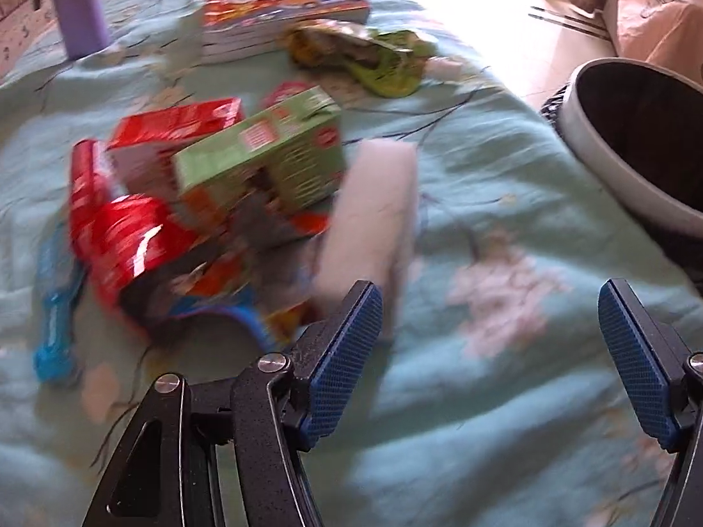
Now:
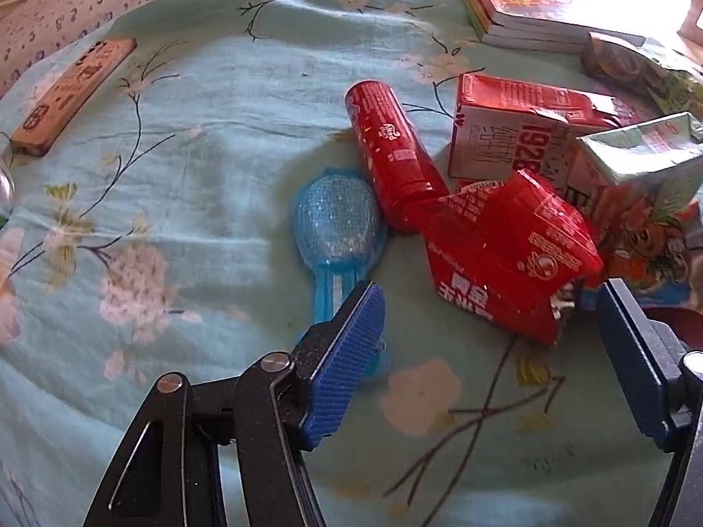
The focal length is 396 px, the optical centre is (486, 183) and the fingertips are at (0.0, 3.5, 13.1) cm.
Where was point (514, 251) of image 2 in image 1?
[101, 272]
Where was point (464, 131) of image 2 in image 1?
[122, 169]
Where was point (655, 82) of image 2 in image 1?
[362, 54]
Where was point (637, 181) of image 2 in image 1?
[213, 184]
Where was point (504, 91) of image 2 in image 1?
[145, 124]
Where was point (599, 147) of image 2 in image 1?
[186, 158]
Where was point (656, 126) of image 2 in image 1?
[263, 116]
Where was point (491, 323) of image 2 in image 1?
[137, 331]
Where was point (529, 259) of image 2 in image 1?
[103, 278]
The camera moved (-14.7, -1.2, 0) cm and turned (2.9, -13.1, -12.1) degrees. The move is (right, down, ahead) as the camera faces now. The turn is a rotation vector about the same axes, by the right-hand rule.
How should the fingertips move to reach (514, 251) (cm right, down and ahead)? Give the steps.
In image 1: (101, 272)
Lens distortion: too large to triangulate
Depth by eye ~ 13.4 cm
Right of the camera = (x - centre x) * depth / focal length = (514 - 486) * 13.4 / 396 = 0.9 cm
Down from the camera = (y - centre y) * depth / focal length = (251 - 183) * 13.4 / 396 = 2.3 cm
Offset = (right, down, depth) - fingertips = (0.9, 2.3, 13.4) - (0.0, 3.5, 13.1) = (0.9, -1.2, 0.3) cm
Between the fingers? maybe
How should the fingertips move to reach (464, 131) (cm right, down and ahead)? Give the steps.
In image 1: (122, 169)
Lens distortion: too large to triangulate
Depth by eye ~ 18.9 cm
Right of the camera = (x - centre x) * depth / focal length = (464 - 486) * 18.9 / 396 = -1.0 cm
Down from the camera = (y - centre y) * depth / focal length = (131 - 183) * 18.9 / 396 = -2.5 cm
Offset = (right, down, depth) - fingertips = (-1.0, -2.5, 18.9) - (0.0, 3.5, 13.1) = (-1.0, -6.0, 5.8) cm
Between the fingers? no
